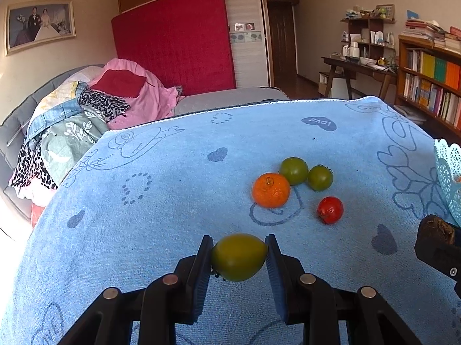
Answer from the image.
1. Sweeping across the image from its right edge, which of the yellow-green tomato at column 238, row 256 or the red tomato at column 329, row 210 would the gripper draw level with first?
the red tomato
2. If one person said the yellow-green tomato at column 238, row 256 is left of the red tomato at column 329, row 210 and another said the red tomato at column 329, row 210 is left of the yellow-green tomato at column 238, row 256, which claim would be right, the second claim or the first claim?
the first claim
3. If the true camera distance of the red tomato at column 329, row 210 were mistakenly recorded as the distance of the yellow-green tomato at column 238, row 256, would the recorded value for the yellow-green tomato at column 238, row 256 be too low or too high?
too high
